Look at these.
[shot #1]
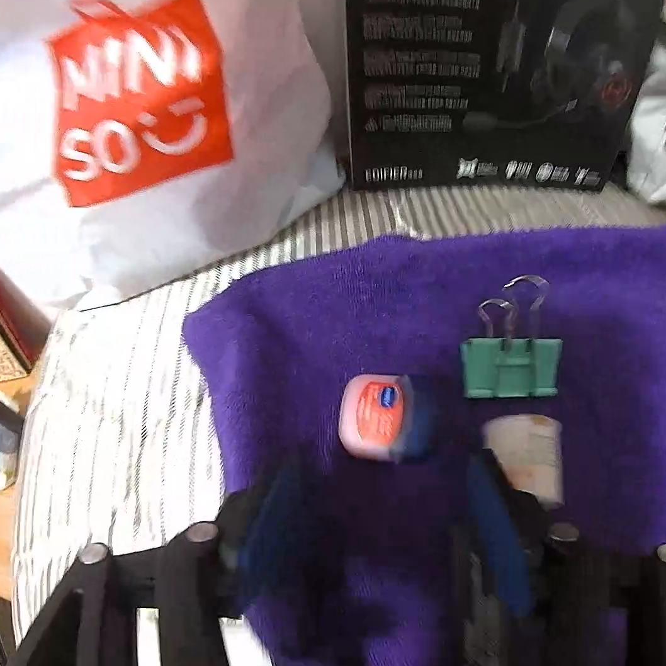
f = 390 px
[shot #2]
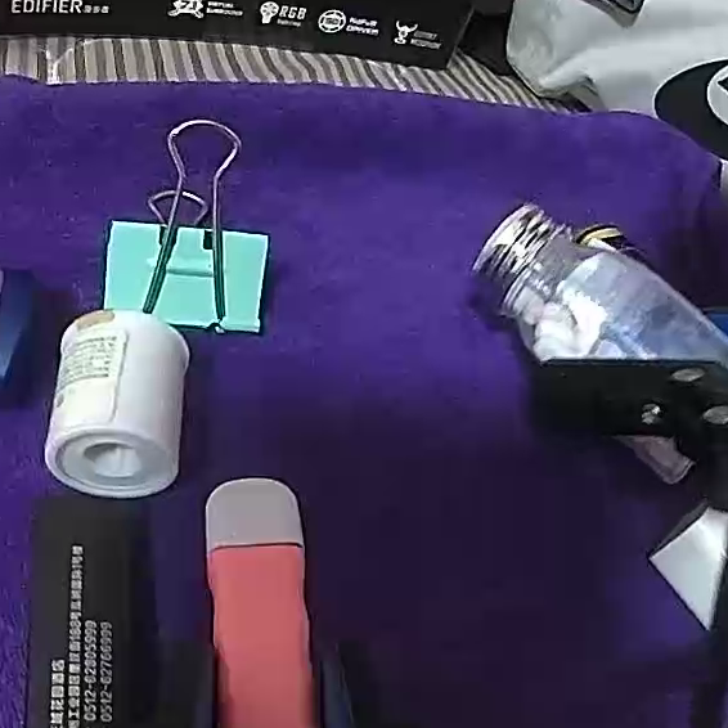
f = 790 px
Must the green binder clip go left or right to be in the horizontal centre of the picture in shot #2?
Right.
